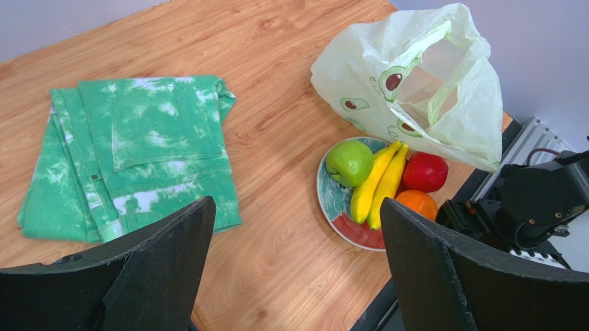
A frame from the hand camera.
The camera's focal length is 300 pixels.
(1) Relative to the green apple, does the gripper go away from or toward it when sliding slightly left in the camera's view?
Solution: away from
(2) Is the green apple inside a full-height crop that spans from the image's right edge to the gripper?
Solution: yes
